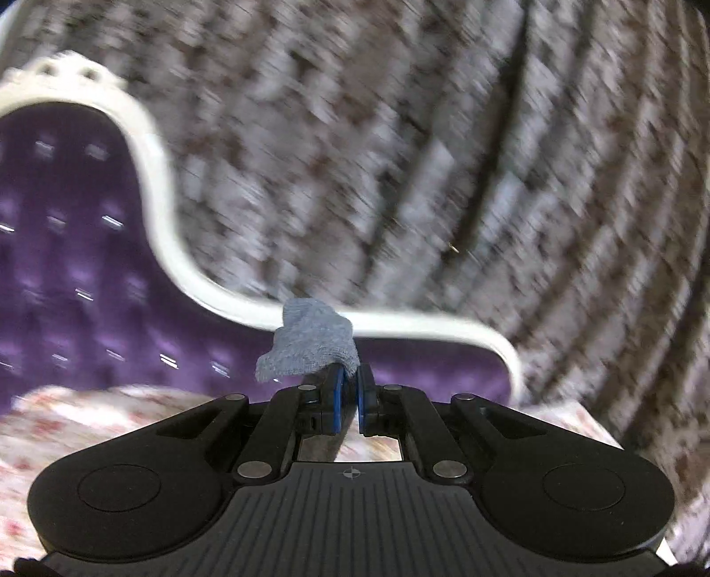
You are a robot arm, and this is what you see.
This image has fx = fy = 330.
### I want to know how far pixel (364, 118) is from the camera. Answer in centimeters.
~45.5 cm

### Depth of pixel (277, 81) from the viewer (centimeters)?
~41.3 cm

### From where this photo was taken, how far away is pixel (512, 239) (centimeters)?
~57.0 cm

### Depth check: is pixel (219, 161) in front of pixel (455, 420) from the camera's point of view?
no

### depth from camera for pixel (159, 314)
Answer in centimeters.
~46.1 cm

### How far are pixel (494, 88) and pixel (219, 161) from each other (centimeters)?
~45.5 cm

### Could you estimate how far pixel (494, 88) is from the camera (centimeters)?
~42.2 cm

